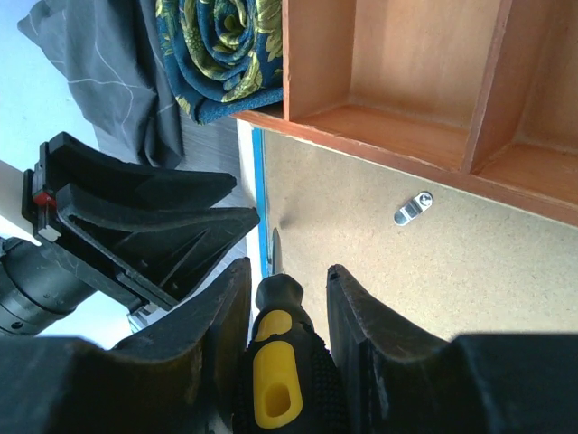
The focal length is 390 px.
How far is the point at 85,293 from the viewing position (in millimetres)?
241

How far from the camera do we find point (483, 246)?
0.565ft

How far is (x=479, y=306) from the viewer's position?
0.607 ft

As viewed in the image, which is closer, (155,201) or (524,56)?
(524,56)

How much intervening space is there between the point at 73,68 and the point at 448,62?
1.132ft

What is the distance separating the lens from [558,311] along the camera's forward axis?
6.24 inches

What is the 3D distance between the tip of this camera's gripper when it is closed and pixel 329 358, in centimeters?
5.2

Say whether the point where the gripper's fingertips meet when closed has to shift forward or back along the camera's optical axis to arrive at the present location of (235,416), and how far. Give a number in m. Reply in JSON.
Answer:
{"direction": "back", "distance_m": 0.054}

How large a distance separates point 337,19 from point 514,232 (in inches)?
4.73

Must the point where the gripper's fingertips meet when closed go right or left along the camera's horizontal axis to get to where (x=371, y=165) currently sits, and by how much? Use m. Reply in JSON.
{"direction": "right", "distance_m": 0.042}

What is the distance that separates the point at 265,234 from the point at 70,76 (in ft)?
0.829

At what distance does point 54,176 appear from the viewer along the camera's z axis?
0.222m

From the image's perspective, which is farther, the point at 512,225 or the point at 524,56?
the point at 512,225

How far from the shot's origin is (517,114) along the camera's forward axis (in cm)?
14.1

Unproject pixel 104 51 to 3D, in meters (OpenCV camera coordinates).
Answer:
(-0.149, -0.134, 0.319)

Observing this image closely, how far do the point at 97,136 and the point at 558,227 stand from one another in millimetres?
502

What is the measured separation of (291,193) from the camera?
255 mm

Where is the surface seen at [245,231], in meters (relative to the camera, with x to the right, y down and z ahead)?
(-0.030, 0.010, 0.273)

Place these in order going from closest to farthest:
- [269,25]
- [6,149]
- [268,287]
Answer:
[268,287]
[269,25]
[6,149]

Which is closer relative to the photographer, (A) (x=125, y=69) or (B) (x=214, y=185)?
(B) (x=214, y=185)

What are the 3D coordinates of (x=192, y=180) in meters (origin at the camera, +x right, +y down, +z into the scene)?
(-0.068, -0.026, 0.279)

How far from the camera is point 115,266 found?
23.4 cm

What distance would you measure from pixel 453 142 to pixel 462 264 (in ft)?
0.207

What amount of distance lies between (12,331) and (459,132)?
26.6cm

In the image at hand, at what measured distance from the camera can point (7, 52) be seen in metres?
0.479

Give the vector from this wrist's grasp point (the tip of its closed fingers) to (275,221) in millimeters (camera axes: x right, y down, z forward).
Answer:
(-10, -17, 130)

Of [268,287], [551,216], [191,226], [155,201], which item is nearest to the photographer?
[551,216]
